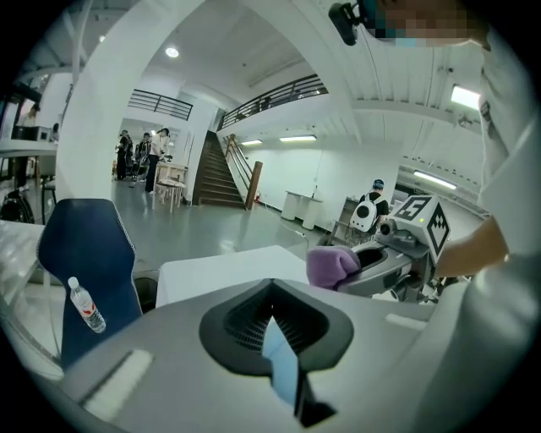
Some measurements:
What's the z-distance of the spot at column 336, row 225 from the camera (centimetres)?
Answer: 260
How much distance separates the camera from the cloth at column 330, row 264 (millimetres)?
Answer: 129
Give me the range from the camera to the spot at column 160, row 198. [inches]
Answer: 81
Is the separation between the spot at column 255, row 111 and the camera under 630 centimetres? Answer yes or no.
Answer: yes
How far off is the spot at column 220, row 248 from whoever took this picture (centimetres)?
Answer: 127
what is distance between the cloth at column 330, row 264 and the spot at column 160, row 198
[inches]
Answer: 117
